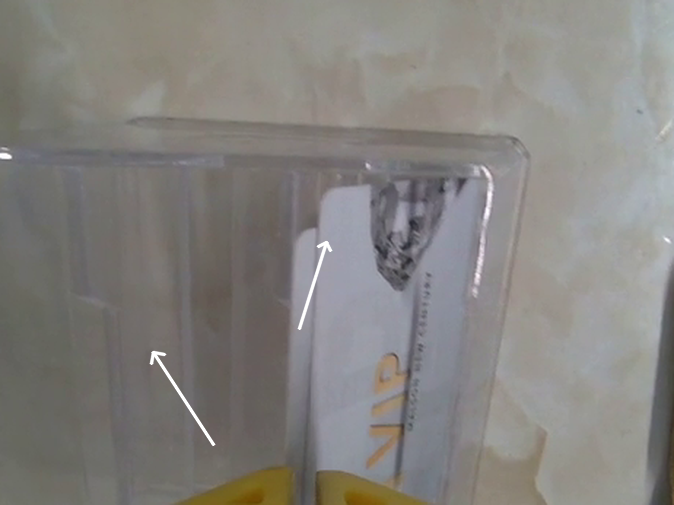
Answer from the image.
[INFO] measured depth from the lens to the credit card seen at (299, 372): 100 mm
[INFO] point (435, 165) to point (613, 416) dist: 84 mm
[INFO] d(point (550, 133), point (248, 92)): 71 mm
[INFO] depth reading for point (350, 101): 138 mm
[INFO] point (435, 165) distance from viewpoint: 140 mm
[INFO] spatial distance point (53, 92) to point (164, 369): 77 mm
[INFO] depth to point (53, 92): 139 mm
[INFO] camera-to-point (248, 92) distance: 138 mm
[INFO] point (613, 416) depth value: 156 mm
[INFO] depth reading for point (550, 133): 138 mm
